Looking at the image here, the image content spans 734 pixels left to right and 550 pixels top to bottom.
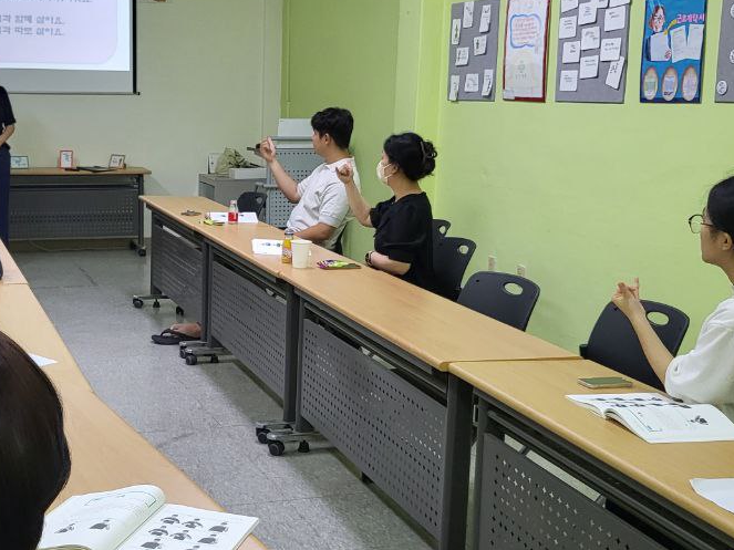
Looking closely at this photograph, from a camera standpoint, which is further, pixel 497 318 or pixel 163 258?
pixel 163 258

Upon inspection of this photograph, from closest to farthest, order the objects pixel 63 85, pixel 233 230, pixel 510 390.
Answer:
pixel 510 390 → pixel 233 230 → pixel 63 85

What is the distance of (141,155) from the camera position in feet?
27.7

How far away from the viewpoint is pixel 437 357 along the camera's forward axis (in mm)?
2812

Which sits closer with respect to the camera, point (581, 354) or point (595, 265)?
point (581, 354)

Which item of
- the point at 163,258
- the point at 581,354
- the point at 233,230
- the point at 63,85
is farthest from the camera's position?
the point at 63,85

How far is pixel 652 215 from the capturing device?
177 inches

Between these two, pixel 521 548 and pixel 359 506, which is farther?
pixel 359 506

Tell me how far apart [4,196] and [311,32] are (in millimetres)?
2757

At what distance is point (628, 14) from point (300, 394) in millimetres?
2235

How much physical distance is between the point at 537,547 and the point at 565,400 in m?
0.37

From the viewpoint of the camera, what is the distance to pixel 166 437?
4.03m

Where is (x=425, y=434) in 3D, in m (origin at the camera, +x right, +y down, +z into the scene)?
(0.17, 0.47, 2.97)

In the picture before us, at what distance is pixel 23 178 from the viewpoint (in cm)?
778

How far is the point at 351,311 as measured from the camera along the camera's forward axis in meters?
3.36

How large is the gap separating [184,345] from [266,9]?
4319 mm

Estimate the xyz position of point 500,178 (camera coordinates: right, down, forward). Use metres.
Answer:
(0.72, -0.53, 5.62)

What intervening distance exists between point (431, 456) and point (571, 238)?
2348 mm

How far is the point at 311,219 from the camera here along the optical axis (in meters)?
5.03

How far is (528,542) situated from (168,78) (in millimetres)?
6647

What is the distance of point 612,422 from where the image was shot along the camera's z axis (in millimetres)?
2313

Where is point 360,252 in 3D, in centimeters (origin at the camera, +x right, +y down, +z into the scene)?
(-6, -16, 745)

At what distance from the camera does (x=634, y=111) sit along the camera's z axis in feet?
15.0
